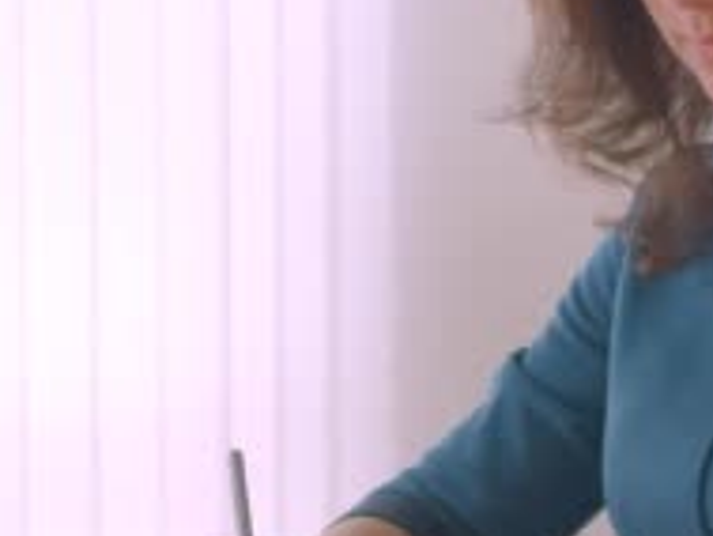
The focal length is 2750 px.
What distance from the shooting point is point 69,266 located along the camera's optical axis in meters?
3.37

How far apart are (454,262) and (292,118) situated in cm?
35

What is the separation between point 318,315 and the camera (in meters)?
3.67

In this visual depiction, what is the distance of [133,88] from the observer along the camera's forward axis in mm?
3410

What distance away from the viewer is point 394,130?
12.3 ft

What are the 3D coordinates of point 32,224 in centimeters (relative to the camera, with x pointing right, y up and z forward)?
(-38, 5, 332)

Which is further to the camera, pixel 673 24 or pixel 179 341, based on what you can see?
pixel 179 341

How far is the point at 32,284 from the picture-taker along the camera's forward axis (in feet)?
10.9

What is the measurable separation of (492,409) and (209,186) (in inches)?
62.9

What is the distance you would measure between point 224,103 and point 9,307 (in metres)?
0.41

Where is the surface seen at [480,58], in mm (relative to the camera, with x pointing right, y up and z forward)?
(172, 290, 3798)

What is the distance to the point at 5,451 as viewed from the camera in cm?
333

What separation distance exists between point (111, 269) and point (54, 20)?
315 millimetres

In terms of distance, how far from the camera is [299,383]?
12.0 ft

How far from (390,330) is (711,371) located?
6.49 ft

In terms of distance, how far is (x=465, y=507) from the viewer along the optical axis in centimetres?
190

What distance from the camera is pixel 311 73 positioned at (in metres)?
3.63

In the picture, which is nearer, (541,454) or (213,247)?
(541,454)

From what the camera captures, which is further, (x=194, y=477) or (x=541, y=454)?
(x=194, y=477)

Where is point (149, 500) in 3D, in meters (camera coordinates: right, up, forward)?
(-0.26, -0.29, 3.48)

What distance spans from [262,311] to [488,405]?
1660 mm
